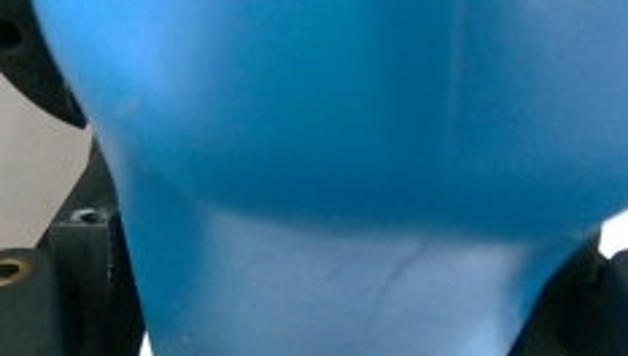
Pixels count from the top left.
the point at column 284, row 120 z distance from camera = 42 millimetres
the point at column 586, row 265 z distance from camera = 82 millimetres
greater camera distance (the point at column 163, row 341, the point at column 499, row 106) = The point at column 163, row 341
depth to the point at column 308, row 341 = 65 millimetres
the point at column 82, row 235 camera range = 75 millimetres
estimated 3D distance, the point at column 163, row 341 to the point at column 499, row 106 = 53 millimetres
the point at column 287, row 343 to the point at column 586, row 265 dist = 42 millimetres
3D dist the point at column 284, row 120 to the point at column 308, row 341 = 32 millimetres
